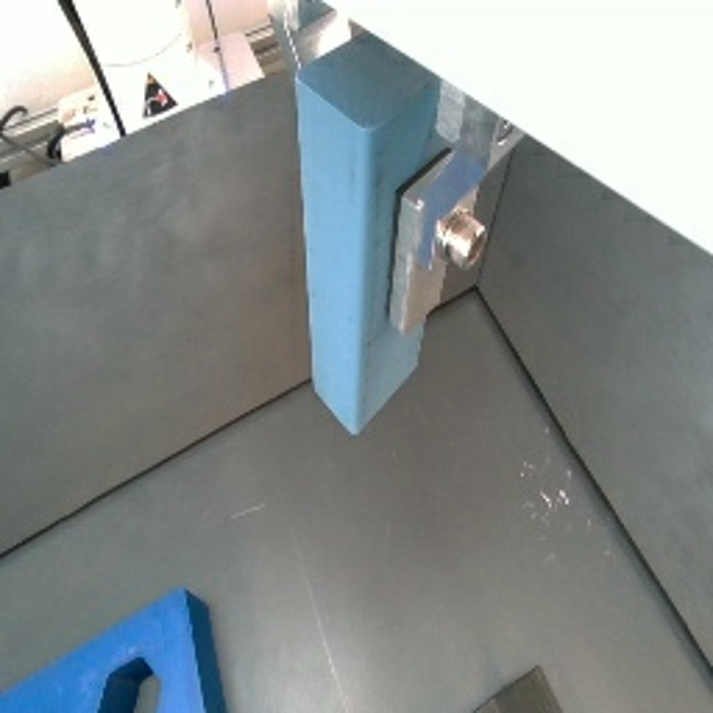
Comparing the spot at 84,544 with the spot at 491,43, the object at greater depth is the spot at 84,544.
Of the pair the spot at 238,84 and the spot at 257,650, the one farther out is the spot at 238,84.
The range from the camera to the spot at 207,54 is 70 cm.
Measured in 3D, the distance from the spot at 90,263 to the spot at 32,463 is 14 cm.
In this image, the depth of the spot at 90,263 is roughly 36 cm.
The picture puts the spot at 32,463 at a depth of 37 cm.
